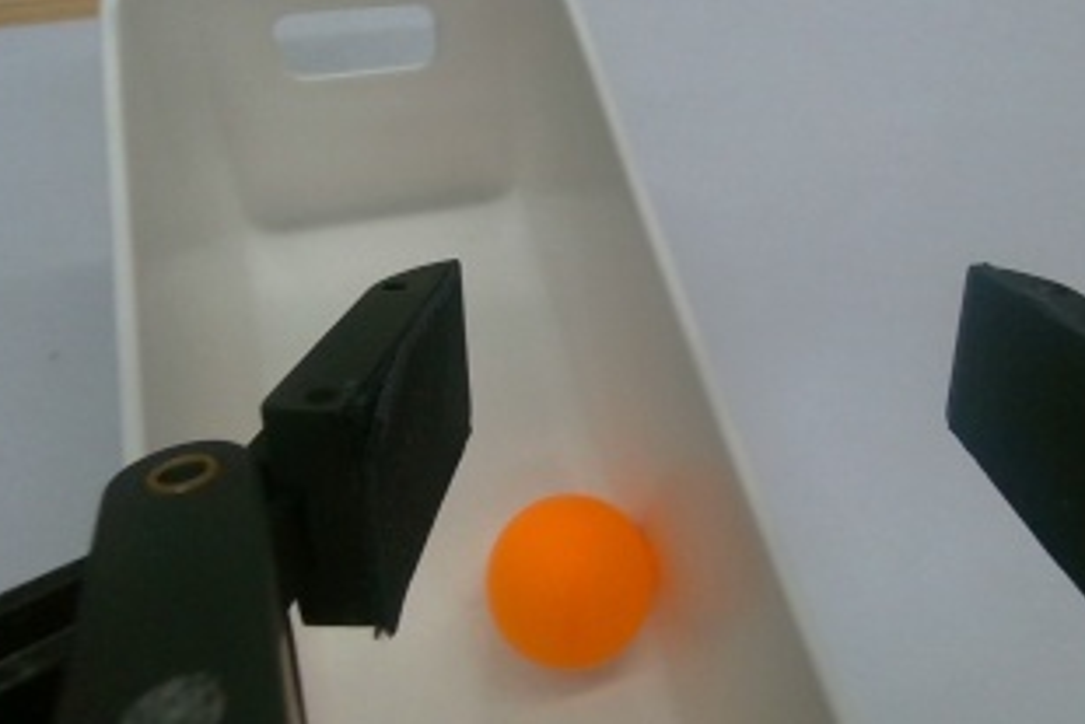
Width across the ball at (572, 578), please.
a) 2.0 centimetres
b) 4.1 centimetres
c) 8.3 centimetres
b) 4.1 centimetres
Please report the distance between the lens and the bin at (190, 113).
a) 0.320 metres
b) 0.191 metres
b) 0.191 metres
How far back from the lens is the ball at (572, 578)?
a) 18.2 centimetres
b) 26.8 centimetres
a) 18.2 centimetres
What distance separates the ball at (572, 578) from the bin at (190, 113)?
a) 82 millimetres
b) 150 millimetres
b) 150 millimetres
